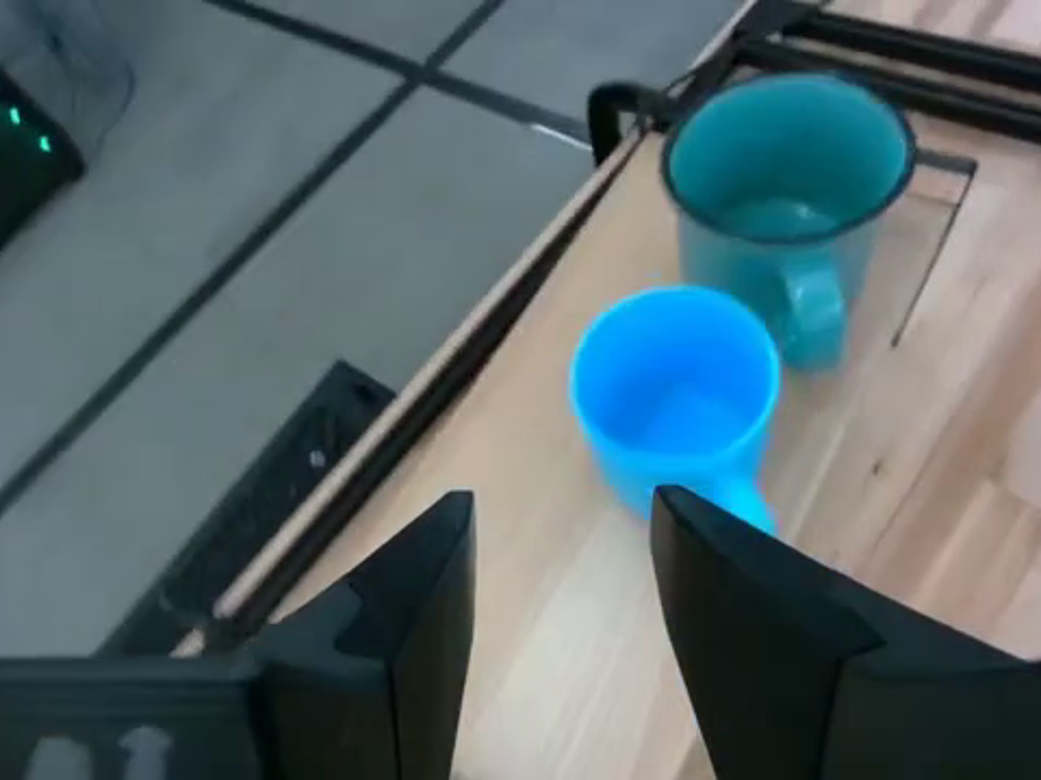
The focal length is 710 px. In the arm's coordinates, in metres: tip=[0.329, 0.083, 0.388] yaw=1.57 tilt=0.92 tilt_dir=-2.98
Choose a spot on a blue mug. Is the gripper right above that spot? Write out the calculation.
Blue mug: pixel (675, 401)
Where the gripper would land: (636, 723)
Offset right in the picture ≈ 0.038 m
Offset up in the picture ≈ 0.160 m
Picture right, in the arm's axes = (cos(yaw), sin(yaw)) = (cos(1.57), sin(1.57)) = (0.001, 1.000)
Picture up, in the arm's axes = (-sin(yaw), cos(yaw)) = (-1.000, 0.001)
Move = offset right × picture right + offset up × picture up = 0.038 × (0.001, 1.000) + 0.160 × (-1.000, 0.001) = (-0.160, 0.038) m
Goal = tip + move = (0.329, 0.083) + (-0.160, 0.038) = (0.169, 0.121) m
Distance to move = √((-0.160)² + 0.038²) = 0.164 m
Lined up (within 0.02 m)? 0.164 ≥ 0.02, so no
